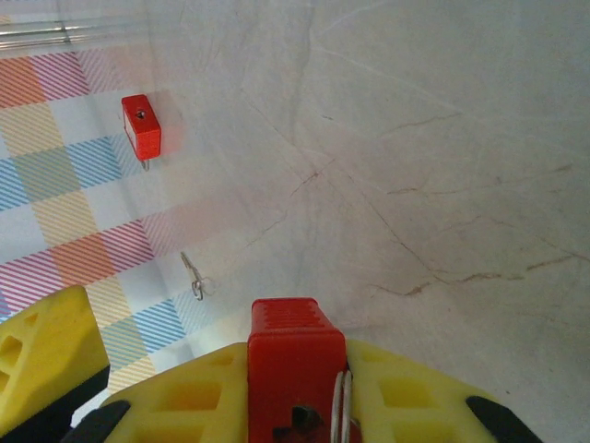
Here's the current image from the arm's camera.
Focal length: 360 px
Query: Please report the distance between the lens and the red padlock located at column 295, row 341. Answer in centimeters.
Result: 7.4 cm.
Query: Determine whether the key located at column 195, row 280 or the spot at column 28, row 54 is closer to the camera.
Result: The key located at column 195, row 280.
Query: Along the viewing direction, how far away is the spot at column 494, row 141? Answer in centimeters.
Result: 7.5 cm.
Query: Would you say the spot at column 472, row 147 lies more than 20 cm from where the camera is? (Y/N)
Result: N.
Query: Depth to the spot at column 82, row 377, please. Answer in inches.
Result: 6.8 in.
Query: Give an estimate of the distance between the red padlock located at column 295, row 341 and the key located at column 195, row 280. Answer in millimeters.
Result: 340 mm.
